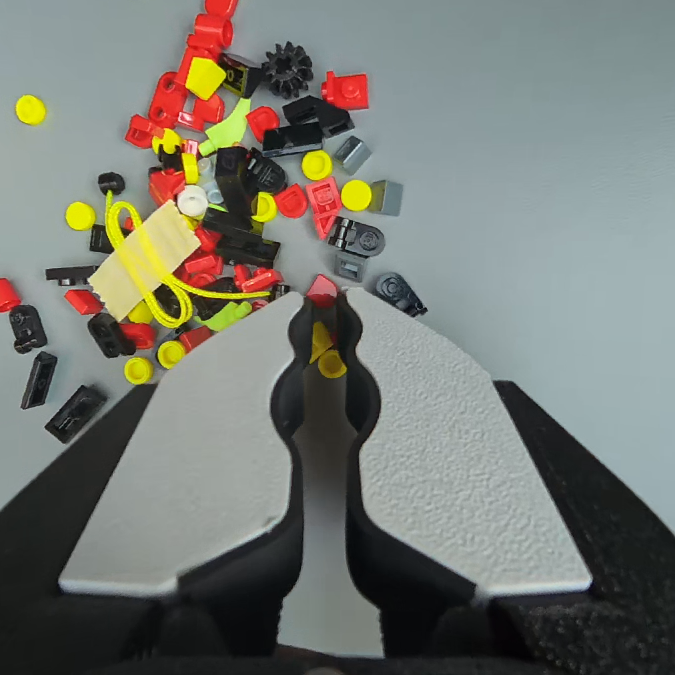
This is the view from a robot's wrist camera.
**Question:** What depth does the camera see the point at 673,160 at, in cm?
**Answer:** I'd estimate 13.0 cm.

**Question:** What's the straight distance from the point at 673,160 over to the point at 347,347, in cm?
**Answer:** Just about 9.1 cm.

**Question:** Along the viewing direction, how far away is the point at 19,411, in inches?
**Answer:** 6.6 in, roughly.

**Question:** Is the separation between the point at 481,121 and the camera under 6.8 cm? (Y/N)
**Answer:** N

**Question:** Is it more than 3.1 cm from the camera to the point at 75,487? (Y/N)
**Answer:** Y

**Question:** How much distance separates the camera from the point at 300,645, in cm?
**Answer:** Close to 15.5 cm.

